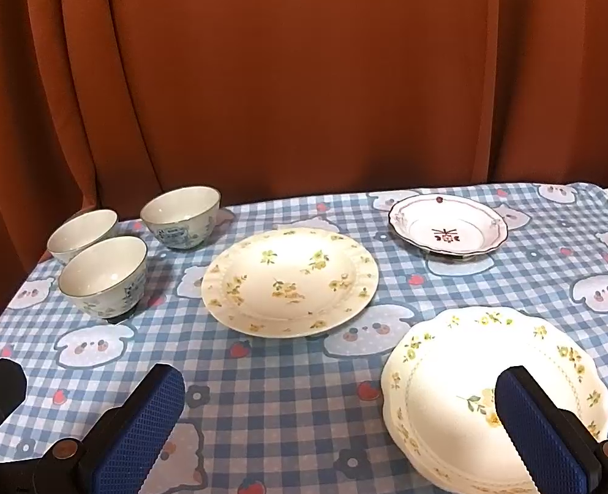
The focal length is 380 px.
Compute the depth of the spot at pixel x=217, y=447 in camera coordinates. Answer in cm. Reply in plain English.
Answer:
Along the camera's viewing axis, the spot at pixel x=217, y=447 is 28.8 cm out.
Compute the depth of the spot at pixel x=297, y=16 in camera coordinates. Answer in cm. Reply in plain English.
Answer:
Along the camera's viewing axis, the spot at pixel x=297, y=16 is 48.9 cm out.
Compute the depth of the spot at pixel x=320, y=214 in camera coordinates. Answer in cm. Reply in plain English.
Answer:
Along the camera's viewing axis, the spot at pixel x=320, y=214 is 62.4 cm out.
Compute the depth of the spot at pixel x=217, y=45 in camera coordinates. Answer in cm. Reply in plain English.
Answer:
Along the camera's viewing axis, the spot at pixel x=217, y=45 is 50.6 cm out.
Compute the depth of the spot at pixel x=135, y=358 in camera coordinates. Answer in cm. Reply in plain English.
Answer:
Along the camera's viewing axis, the spot at pixel x=135, y=358 is 38.1 cm out.
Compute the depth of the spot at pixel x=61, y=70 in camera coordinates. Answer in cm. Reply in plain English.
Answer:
Along the camera's viewing axis, the spot at pixel x=61, y=70 is 46.3 cm out.
